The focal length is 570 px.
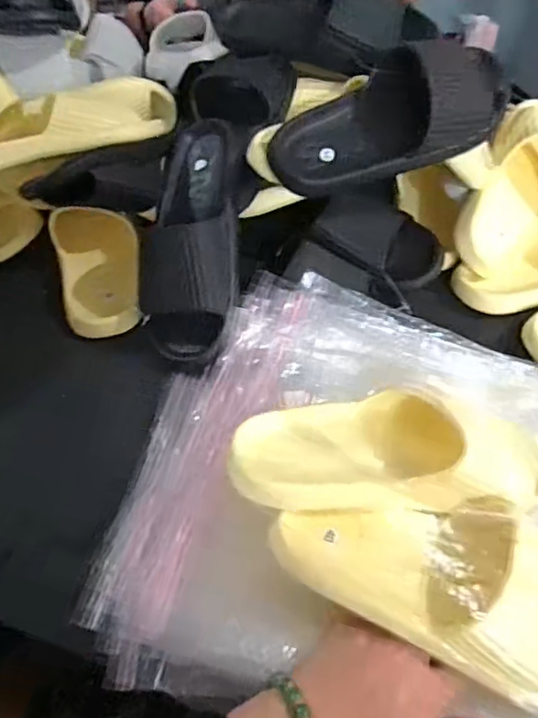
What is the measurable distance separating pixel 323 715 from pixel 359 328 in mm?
312

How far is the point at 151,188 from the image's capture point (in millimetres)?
640

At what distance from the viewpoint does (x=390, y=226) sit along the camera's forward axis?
64.8cm

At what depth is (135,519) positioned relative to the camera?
460mm

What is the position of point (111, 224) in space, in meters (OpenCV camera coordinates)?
(-0.182, -0.155, 0.648)

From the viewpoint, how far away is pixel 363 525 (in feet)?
1.386

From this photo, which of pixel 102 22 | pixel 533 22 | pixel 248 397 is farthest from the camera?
pixel 533 22

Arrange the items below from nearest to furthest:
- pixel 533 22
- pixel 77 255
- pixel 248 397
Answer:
pixel 248 397, pixel 77 255, pixel 533 22

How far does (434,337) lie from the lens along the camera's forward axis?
0.552 m

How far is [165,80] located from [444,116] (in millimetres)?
453

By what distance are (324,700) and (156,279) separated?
1.285ft

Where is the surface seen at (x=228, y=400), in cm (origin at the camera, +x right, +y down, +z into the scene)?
(-3.6, 3.6, 51.0)

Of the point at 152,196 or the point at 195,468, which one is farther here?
the point at 152,196

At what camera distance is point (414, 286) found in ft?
2.042

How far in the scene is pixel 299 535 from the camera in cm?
41.6

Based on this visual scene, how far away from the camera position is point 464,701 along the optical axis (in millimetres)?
383

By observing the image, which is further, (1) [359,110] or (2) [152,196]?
(2) [152,196]

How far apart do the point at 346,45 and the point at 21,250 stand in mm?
431

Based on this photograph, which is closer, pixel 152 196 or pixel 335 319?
pixel 335 319

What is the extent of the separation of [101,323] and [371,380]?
0.277m

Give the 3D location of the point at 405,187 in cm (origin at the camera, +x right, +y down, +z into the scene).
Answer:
(17.4, -22.0, 73.3)

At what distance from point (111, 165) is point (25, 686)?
505mm

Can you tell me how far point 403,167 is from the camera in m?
0.562
